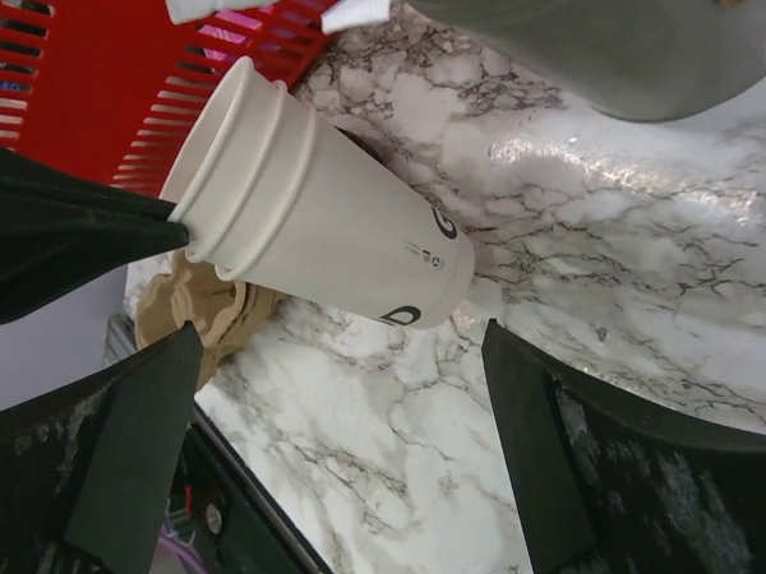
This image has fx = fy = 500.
### Is 0.2 meters more than the distance from the fingertips to the red basket at [74, 74]?
No.

